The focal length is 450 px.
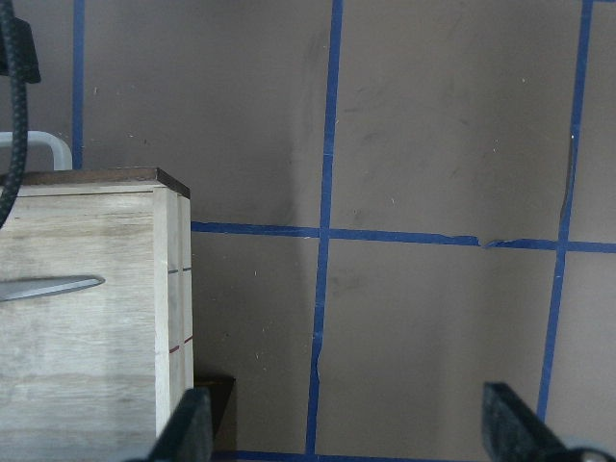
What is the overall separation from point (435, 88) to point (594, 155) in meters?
0.17

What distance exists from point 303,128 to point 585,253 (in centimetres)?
30.7

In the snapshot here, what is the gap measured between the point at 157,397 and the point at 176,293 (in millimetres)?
69

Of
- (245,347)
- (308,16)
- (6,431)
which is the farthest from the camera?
(245,347)

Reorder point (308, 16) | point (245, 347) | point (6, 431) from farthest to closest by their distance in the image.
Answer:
point (245, 347)
point (308, 16)
point (6, 431)

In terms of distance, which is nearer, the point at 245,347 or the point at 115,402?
the point at 115,402

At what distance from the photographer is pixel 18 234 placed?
0.34 meters

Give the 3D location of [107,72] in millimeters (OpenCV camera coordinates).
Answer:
(-192, -152, 423)

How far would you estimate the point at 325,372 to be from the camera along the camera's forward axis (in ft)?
1.50

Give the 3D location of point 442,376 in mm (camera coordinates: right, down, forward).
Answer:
(137, 148, 459)

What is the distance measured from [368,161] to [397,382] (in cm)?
22.8

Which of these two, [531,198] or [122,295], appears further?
[531,198]

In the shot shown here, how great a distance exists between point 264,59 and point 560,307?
1.258 ft

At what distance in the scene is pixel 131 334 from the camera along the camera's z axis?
1.101 ft

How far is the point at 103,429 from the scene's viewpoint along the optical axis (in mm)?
332

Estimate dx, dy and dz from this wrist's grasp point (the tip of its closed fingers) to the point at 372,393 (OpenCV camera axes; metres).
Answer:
(0.053, 0.108, 0.300)

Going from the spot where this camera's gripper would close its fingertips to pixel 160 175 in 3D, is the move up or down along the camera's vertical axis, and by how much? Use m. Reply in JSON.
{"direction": "up", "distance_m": 0.094}

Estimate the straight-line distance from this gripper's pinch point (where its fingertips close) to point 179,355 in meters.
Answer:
0.18

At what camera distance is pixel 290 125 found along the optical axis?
0.43 metres

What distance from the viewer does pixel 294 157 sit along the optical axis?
43.3 cm

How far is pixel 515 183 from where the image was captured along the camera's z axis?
0.44 metres

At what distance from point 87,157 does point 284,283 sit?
0.746ft

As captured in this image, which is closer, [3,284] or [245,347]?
[3,284]

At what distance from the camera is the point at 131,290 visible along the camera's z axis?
1.107 ft

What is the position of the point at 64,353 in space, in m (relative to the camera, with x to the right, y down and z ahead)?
(-0.184, 0.091, 0.334)

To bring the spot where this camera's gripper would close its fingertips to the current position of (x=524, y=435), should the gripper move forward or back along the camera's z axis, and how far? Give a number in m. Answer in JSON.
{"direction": "back", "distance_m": 0.044}

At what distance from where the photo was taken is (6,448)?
13.00 inches
